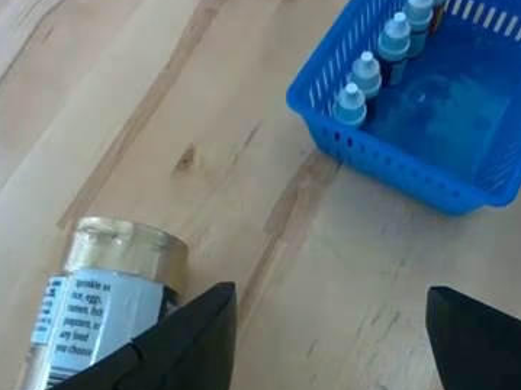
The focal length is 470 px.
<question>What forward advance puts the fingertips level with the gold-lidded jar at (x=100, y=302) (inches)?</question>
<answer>2.8</answer>
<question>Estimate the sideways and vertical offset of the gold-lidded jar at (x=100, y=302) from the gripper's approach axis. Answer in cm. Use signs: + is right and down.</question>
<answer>(-8.8, 4.1)</answer>
